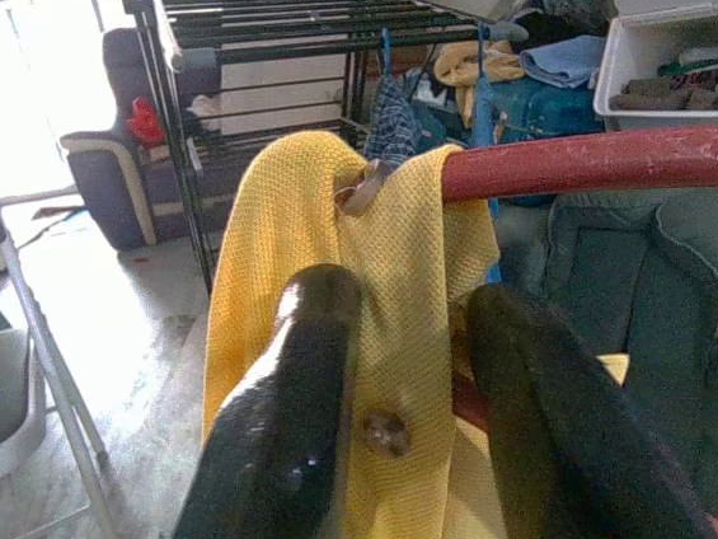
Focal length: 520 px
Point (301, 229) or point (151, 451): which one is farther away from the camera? point (151, 451)
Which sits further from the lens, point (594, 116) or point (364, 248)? point (594, 116)
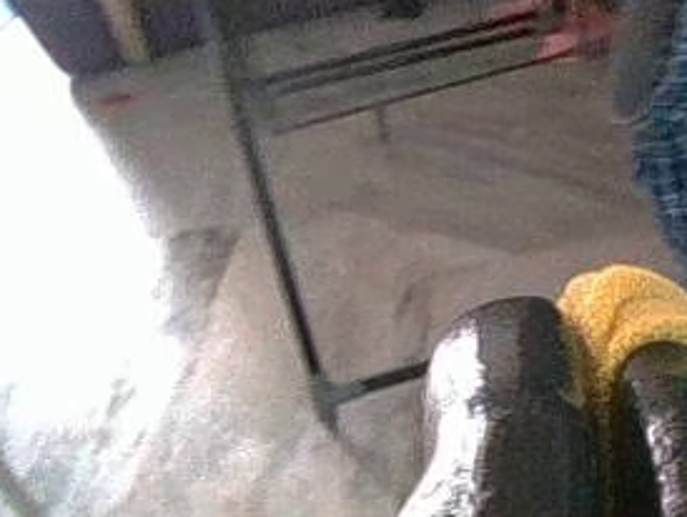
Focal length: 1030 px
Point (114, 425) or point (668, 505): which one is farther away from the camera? point (114, 425)
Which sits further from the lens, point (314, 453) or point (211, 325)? point (211, 325)
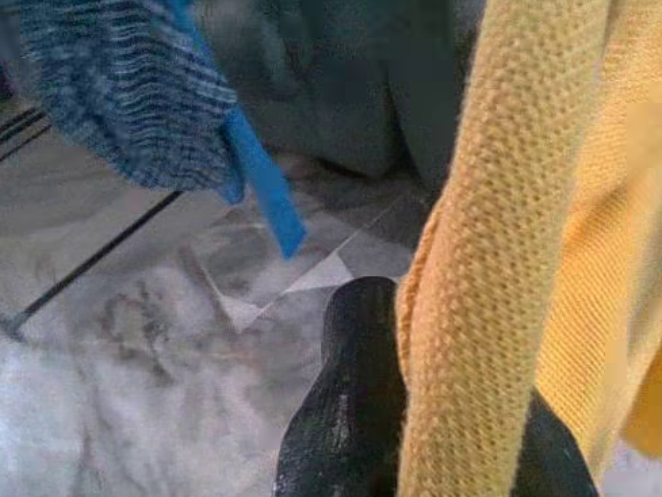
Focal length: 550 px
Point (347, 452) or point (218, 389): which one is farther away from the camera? point (218, 389)
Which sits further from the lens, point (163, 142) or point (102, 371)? point (102, 371)
